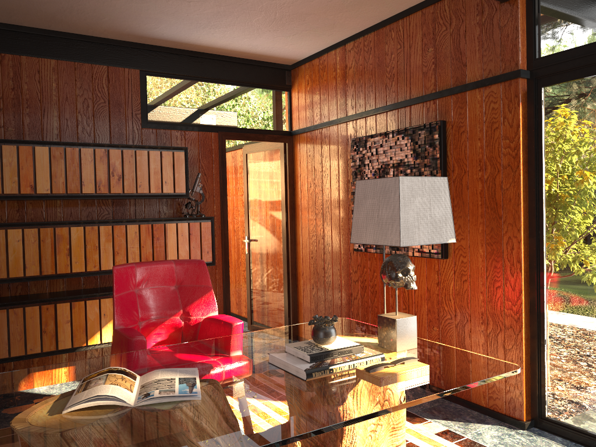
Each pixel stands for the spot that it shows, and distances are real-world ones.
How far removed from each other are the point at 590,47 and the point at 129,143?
10.3 feet

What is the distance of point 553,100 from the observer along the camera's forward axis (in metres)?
2.73

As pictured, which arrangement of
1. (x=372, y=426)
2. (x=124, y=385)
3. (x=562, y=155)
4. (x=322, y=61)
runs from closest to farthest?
(x=124, y=385), (x=372, y=426), (x=562, y=155), (x=322, y=61)

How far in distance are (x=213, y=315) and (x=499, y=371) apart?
1.70m

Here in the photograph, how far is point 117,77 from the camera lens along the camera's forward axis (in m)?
3.97

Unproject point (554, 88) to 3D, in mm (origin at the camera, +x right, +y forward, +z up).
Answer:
(1355, 2722, 714)

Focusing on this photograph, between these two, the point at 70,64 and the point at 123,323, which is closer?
the point at 123,323

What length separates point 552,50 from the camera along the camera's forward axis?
273 cm

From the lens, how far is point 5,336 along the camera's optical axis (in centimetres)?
332

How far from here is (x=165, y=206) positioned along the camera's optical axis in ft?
13.7

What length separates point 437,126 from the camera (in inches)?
127

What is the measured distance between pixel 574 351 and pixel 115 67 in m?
3.63

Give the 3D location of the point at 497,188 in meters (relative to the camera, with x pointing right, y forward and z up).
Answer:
(1.14, 2.95, 0.20)

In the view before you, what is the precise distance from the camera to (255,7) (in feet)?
11.1

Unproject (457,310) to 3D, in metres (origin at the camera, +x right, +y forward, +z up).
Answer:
(1.00, 3.23, -0.54)

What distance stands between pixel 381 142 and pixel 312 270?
1.45 meters

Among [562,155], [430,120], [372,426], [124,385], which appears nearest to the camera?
[124,385]

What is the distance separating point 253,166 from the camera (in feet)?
17.1

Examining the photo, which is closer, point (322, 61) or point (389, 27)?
point (389, 27)

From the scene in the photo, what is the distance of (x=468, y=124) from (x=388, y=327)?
59.7 inches

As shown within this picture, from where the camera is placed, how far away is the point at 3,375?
6.53 ft

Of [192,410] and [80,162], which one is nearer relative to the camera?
[192,410]

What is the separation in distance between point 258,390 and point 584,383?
6.08 ft
